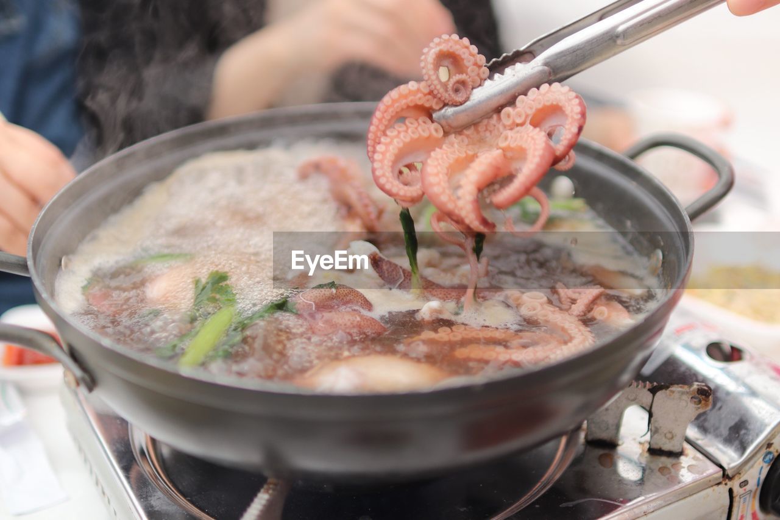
### How distant is the pot rim near <354, 397> from the octopus near <472, 149>?
Straight line: 185 mm.

### How long is the pot rim, measured along its longest visible side?
Roughly 315 mm.

### Guess how far the pot rim is from the lens.
Approximately 454 mm.

### Determine whether the octopus near <472, 149> is wider than 200 mm. (Y/N)
N

### Depth reading at the octopus near <472, 149>?
The octopus near <472, 149> sits about 574 mm away.

